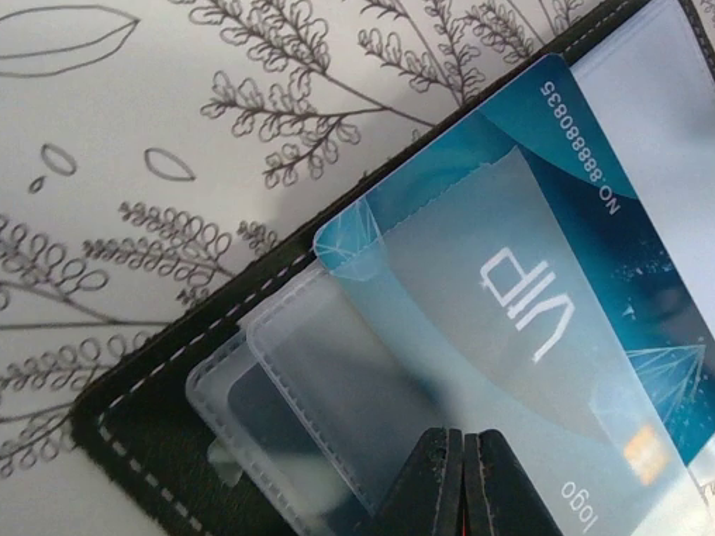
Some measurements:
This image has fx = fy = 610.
**Question:** Work out how far pixel x=467, y=66 is from pixel x=377, y=228.
a) 0.03 metres b) 0.02 metres c) 0.01 metres d) 0.04 metres
**Answer:** d) 0.04 metres

**Question:** Between pixel x=389, y=284 and pixel x=256, y=76, what's the distance?
a) 0.04 metres b) 0.02 metres
**Answer:** a) 0.04 metres

**Question:** How far is pixel x=353, y=246 from pixel x=116, y=408?
a) 0.06 metres b) 0.04 metres
**Answer:** b) 0.04 metres

**Question:** Find the depth of pixel x=377, y=228.
a) 0.06 metres b) 0.04 metres c) 0.09 metres
**Answer:** c) 0.09 metres

**Question:** depth of pixel x=389, y=284
a) 0.09 metres b) 0.06 metres c) 0.04 metres
**Answer:** a) 0.09 metres

**Question:** Which of the two, pixel x=467, y=66 or pixel x=353, y=246, is further from the camera?
a) pixel x=353, y=246 b) pixel x=467, y=66
**Answer:** b) pixel x=467, y=66

**Question:** Could you estimate how far pixel x=256, y=76 is from the camera?
a) 0.19 metres b) 0.10 metres
**Answer:** b) 0.10 metres

**Question:** what depth is pixel x=93, y=386 at
a) 0.16 metres b) 0.09 metres
**Answer:** b) 0.09 metres

